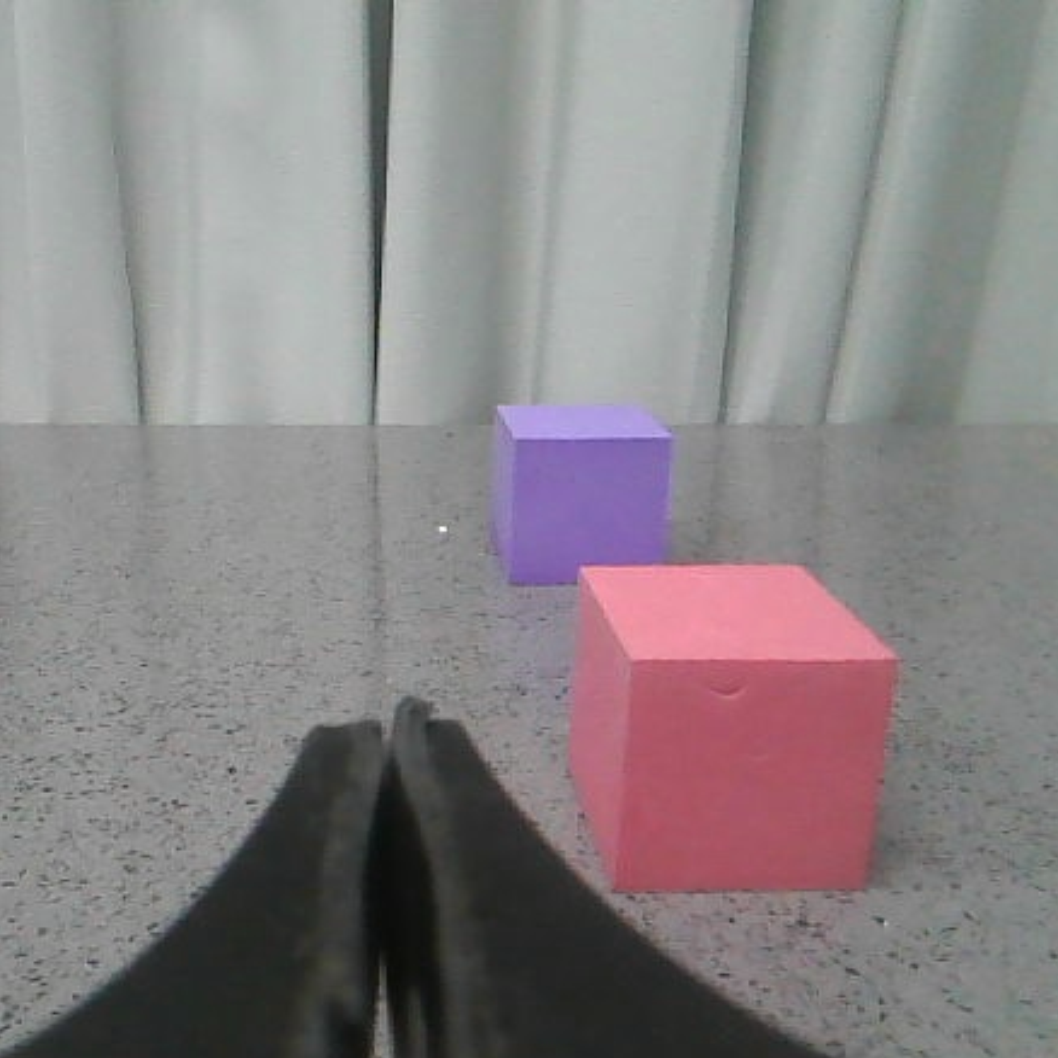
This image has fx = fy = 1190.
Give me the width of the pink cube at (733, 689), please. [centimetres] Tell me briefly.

About 8.1 centimetres across.

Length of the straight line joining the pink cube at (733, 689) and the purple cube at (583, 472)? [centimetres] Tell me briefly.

roughly 19.8 centimetres

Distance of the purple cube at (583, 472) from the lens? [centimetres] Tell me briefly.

Maybe 45.9 centimetres.

